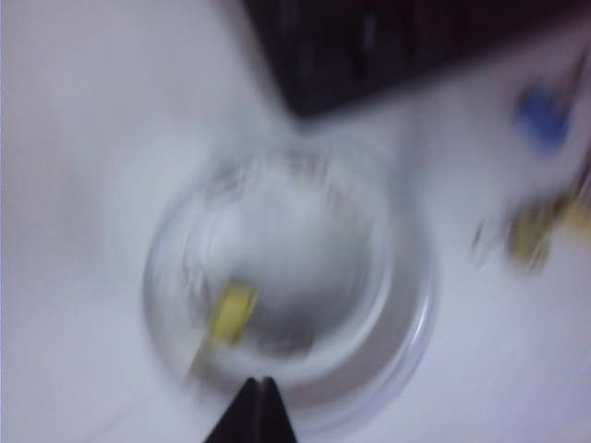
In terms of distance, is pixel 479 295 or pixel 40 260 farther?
pixel 479 295

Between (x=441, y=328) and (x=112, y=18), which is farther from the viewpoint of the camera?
(x=441, y=328)

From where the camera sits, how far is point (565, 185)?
215 mm

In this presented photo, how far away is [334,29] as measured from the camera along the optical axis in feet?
0.571

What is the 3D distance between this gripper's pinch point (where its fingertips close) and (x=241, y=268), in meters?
0.108

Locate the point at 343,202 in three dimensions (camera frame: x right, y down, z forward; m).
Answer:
(0.019, -0.010, 0.203)

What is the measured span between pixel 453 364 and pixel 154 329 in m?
0.149

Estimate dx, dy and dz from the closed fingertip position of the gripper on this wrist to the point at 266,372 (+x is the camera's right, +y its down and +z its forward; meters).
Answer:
(-0.009, 0.035, 0.108)

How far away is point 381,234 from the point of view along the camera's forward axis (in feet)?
0.678

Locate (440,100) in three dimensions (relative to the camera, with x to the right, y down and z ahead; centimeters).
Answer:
(6.7, -6.0, 20.5)

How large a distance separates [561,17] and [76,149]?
0.751 ft

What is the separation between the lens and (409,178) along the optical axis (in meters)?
0.206

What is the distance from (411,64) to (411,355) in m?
0.139

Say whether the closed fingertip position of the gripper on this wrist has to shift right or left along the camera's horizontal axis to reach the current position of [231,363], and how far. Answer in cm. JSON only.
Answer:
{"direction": "left", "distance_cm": 2.5}

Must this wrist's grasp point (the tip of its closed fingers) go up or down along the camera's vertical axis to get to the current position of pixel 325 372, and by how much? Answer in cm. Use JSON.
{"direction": "down", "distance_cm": 3.6}

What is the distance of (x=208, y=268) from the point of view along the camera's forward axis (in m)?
0.198

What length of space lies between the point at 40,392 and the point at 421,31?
0.235 meters

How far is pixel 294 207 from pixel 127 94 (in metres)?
0.091

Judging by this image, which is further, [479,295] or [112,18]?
[479,295]

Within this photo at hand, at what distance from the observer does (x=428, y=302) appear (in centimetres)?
21.1

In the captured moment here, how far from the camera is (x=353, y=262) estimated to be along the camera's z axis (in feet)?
0.675

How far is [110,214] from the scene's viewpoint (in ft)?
0.633

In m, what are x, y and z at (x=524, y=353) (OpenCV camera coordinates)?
(0.115, 0.068, 0.219)

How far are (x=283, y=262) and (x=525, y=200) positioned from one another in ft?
0.416

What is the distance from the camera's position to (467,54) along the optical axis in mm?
188
